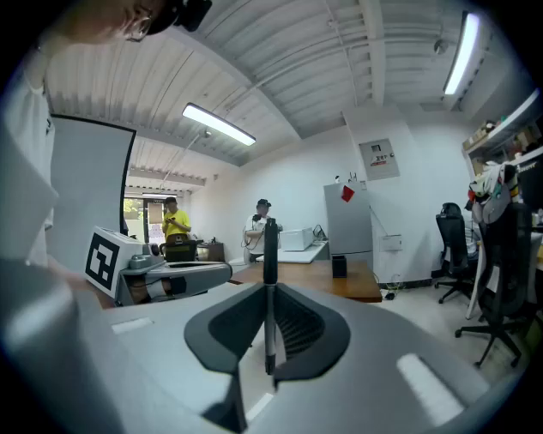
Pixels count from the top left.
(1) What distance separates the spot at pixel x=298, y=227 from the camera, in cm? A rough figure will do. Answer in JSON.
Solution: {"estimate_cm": 238}
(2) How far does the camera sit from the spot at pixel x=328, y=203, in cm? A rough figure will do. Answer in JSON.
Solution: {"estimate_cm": 146}
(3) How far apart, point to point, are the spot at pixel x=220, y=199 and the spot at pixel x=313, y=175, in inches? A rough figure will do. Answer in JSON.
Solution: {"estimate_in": 105}
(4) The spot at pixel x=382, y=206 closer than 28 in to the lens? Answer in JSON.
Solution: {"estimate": false}
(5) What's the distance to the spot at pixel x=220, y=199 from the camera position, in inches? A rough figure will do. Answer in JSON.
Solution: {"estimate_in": 143}
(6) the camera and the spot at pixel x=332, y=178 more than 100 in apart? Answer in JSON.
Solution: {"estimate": false}
